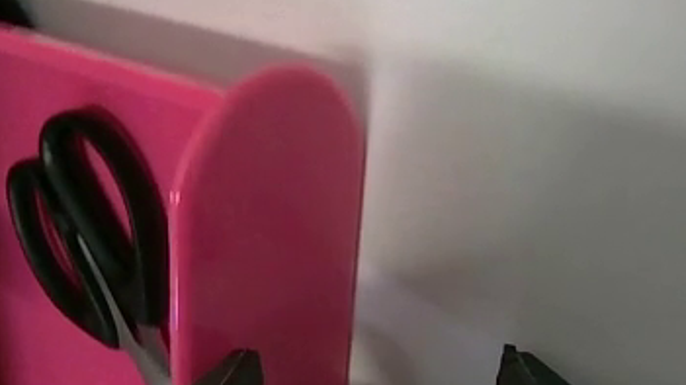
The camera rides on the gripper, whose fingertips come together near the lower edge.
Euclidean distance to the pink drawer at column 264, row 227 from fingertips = 3 cm.
